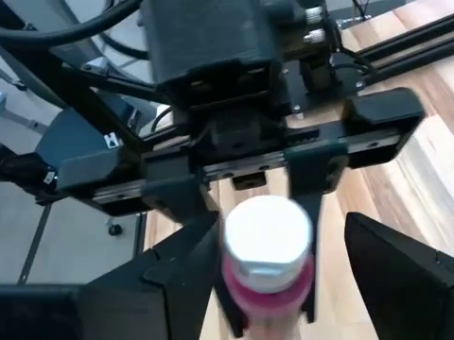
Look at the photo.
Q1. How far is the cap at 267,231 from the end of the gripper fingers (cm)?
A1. About 1.5 cm

